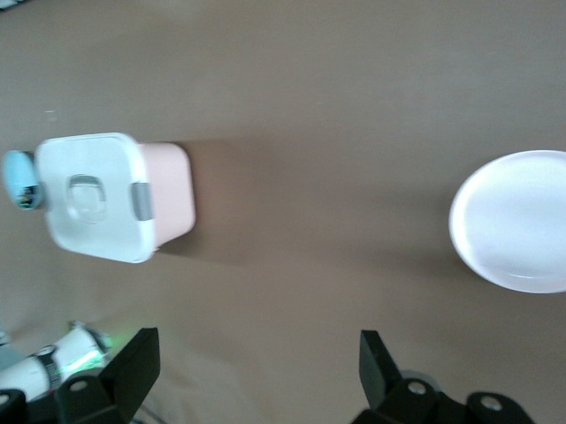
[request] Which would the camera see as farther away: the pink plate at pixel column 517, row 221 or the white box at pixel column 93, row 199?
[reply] the white box
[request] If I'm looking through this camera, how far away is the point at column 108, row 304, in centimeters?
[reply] 98.7 centimeters
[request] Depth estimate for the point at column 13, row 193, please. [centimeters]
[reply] 110.1 centimeters
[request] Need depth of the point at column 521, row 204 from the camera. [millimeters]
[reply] 442 millimeters
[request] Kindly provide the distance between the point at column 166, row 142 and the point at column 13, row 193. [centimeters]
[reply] 72.8 centimeters
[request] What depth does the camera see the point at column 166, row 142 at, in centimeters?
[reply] 73.8 centimeters
